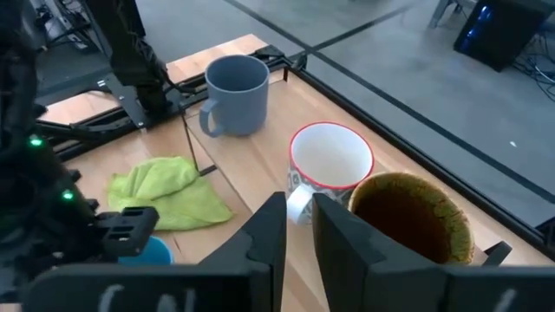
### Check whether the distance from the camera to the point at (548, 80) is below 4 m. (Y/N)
Y.

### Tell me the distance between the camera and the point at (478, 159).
About 1.80 m.

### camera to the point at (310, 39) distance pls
About 2.68 m.

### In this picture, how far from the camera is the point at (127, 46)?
About 0.48 m.

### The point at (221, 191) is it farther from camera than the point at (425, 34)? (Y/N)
N.

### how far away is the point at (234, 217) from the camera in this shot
About 0.50 m.

